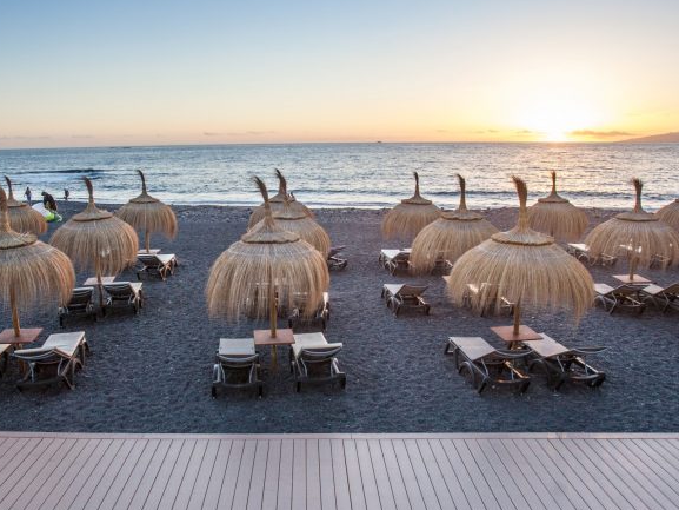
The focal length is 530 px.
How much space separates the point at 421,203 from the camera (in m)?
15.1

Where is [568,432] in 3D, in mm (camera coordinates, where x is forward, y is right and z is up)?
(6339, 2640, -2070)

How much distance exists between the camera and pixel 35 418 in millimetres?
6481

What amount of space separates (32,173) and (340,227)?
6723 centimetres

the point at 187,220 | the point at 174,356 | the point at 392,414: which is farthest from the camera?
the point at 187,220

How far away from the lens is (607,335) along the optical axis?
9987mm

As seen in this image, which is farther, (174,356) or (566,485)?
(174,356)

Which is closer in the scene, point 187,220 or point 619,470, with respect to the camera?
point 619,470

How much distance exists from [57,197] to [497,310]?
40329 mm

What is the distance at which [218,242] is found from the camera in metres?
18.8

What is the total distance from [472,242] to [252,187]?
38.5 meters

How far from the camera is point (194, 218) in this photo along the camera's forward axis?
25.1m

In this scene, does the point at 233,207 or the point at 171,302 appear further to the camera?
the point at 233,207

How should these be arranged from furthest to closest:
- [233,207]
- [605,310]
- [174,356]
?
[233,207] > [605,310] > [174,356]

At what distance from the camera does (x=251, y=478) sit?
516 cm

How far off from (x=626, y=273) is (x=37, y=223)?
664 inches

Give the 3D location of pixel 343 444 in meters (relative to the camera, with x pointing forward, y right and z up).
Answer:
(5.86, 0.02, -2.10)

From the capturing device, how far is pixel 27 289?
24.9 ft

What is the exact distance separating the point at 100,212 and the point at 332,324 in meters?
5.71

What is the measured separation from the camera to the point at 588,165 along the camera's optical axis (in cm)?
7125

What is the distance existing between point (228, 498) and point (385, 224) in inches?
442

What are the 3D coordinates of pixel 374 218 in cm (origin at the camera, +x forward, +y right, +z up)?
(2559, 160, 175)

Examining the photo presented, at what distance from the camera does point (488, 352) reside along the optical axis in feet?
25.7
